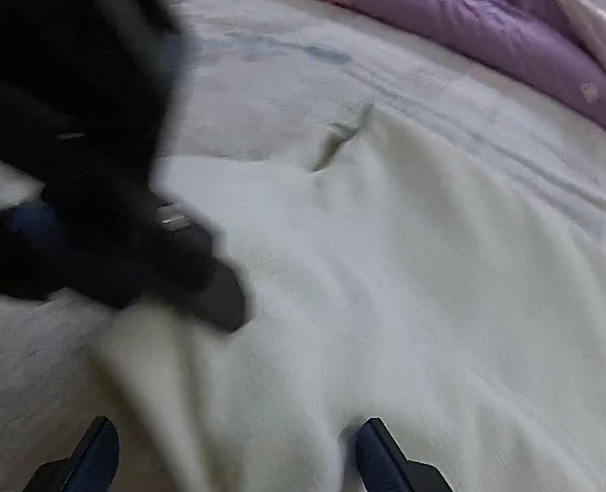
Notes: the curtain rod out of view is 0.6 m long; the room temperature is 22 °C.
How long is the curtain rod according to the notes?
The curtain rod is 0.6 m long.
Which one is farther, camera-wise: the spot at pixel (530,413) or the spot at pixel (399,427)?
the spot at pixel (530,413)
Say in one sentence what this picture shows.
A close-up view of a pale, off-white cloth on a light surface, with dark gripper parts around it and purple fabric in the corner.
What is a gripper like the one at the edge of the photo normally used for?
Grasping and moving objects
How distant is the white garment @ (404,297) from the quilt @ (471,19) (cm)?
63.7cm
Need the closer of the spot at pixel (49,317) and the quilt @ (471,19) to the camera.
the spot at pixel (49,317)
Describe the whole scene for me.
A piece of pale, off-white fabric lies loosely folded on a light-coloured, cloth-like surface. A blurry dark object, which looks like part of a robot or gripper, reaches in from the upper left, and two dark gripper tips show at the bottom edge. Some purple fabric is visible in the upper right corner.
